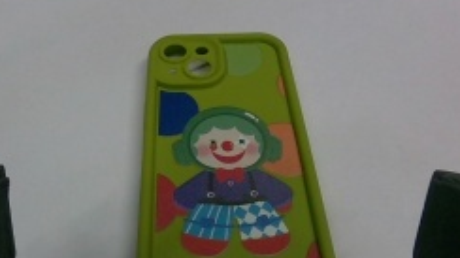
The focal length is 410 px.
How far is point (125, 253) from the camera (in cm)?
17.0
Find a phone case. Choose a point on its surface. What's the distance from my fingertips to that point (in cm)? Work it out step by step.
Where the fingertips would meet: at (210, 195), depth ≈ 11.4 cm
Phone case: at (234, 249), depth ≈ 15.8 cm
Ahead = object depth − fingertip depth = 15.8 − 11.4 = 4.4 cm
Right of the fingertips ≈ 1.3 cm
Down from the fingertips ≈ 2.4 cm
Distance = √(ahead² + right² + down²) = √(4.4² + 1.3² + 2.4²) = 5.2 cm
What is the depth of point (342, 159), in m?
0.192
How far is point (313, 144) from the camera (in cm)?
19.8
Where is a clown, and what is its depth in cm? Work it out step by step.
Position in the image: (232, 194)
Edge pixels: (187, 181), (279, 181)
Size in pixels = 279 − 187 = 92 px
True size ≈ 3.9 cm
Depth = focal length × true size ÷ size in pixels = 410 × 3.9 ÷ 92 = 17.4 cm
